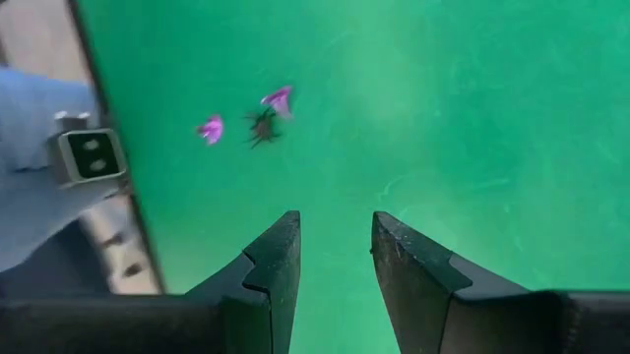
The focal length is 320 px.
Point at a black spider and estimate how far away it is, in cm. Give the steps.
Location: (261, 128)
Endpoints: (260, 113), (265, 141)
Apparent size = √((265 − 260)² + (141 − 113)²) = 28 px
Real size ≈ 2.1 cm
Distance from the camera = focal length × real size / apparent size = 320 × 2.1 / 28 = 24.0 cm
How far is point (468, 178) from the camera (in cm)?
19.7
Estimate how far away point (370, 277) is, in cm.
23.0
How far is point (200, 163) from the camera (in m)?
0.266
